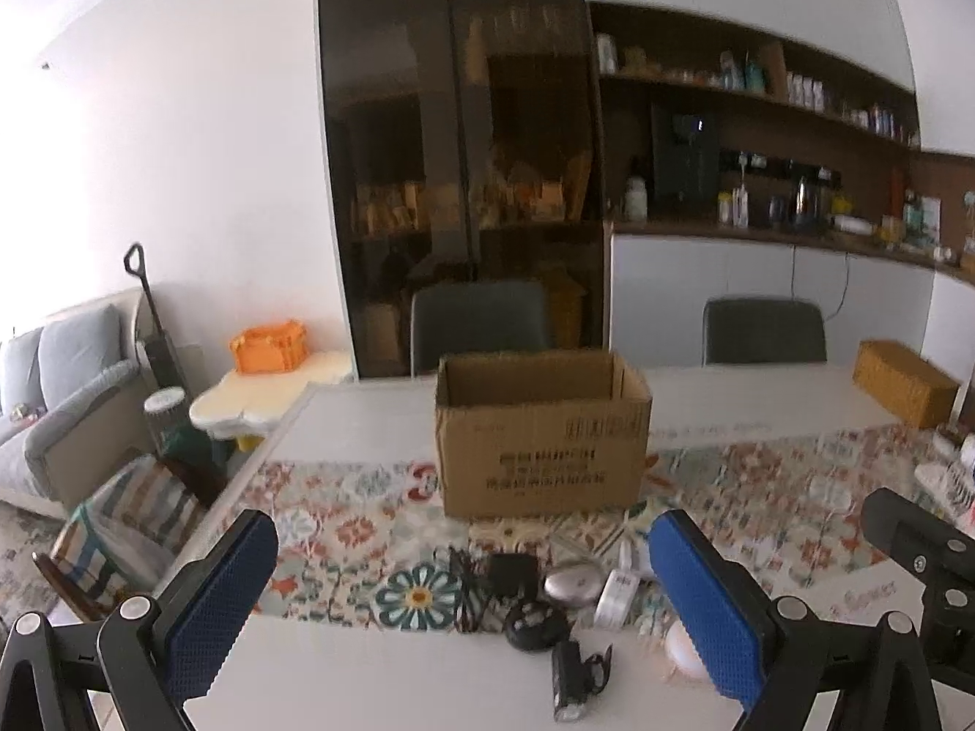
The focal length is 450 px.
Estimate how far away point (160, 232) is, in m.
1.704
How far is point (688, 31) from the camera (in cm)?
108.8
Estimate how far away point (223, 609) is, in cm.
7.5
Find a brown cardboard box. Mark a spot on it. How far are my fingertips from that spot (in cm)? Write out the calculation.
Where the fingertips would meet: at (462, 502), depth ≈ 13.1 cm
Brown cardboard box: at (535, 434), depth ≈ 45.8 cm
Ahead = object depth - fingertip depth = 45.8 - 13.1 = 32.7 cm
Right of the fingertips ≈ 7.4 cm
Down from the fingertips ≈ 1.6 cm
Straight-line distance = √(ahead² + right² + down²) = √(32.7² + 7.4² + 1.6²) = 33.6 cm
